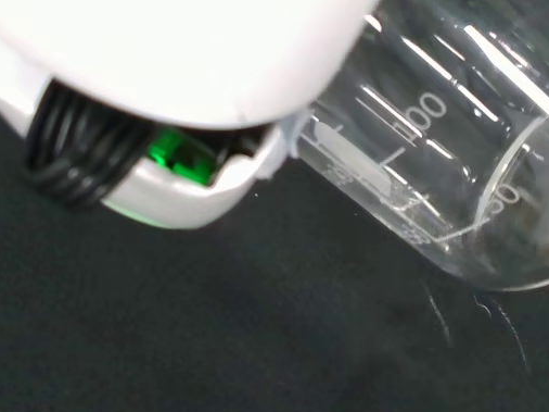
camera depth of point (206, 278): 25.8 cm.
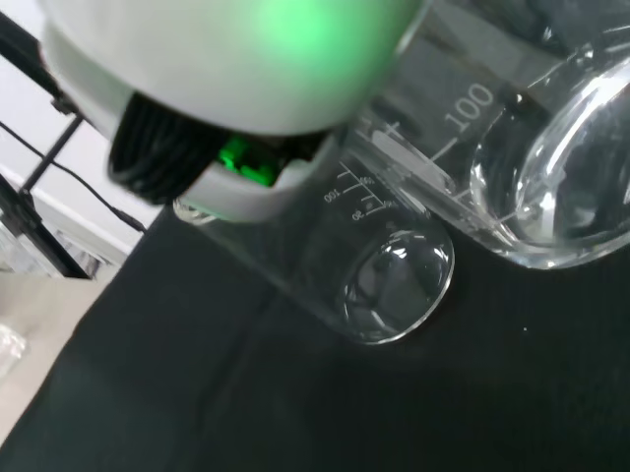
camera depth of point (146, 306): 43.4 cm.
